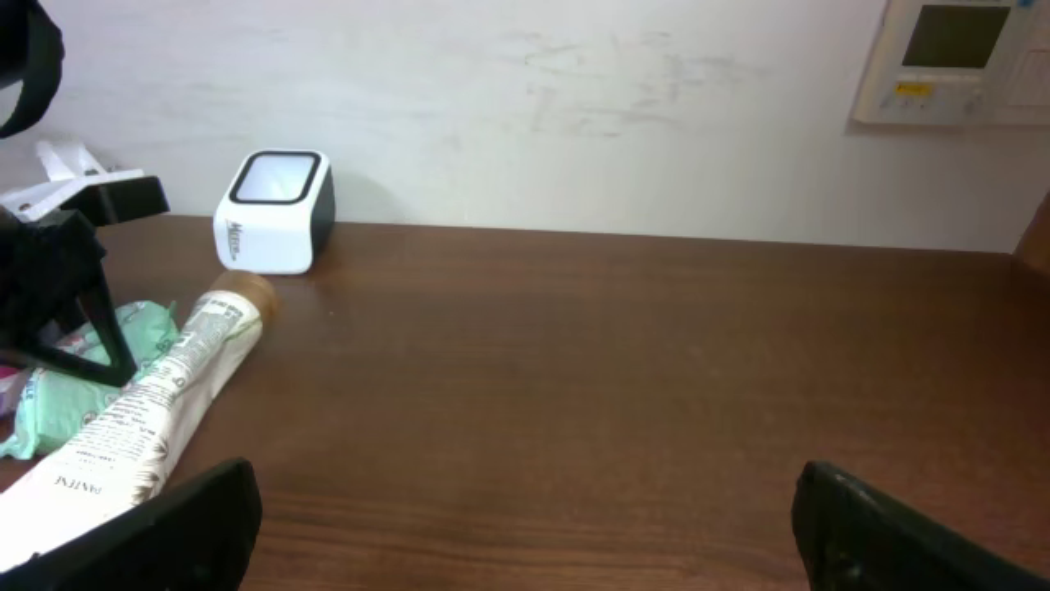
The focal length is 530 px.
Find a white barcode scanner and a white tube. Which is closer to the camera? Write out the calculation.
White barcode scanner: pixel (274, 214), depth ~ 49.0 cm
White tube: pixel (107, 470), depth ~ 26.5 cm
Comparison: 26.5 < 49.0
Answer: white tube
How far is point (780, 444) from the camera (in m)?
0.340
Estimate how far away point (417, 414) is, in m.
0.352
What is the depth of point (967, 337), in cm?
46.1
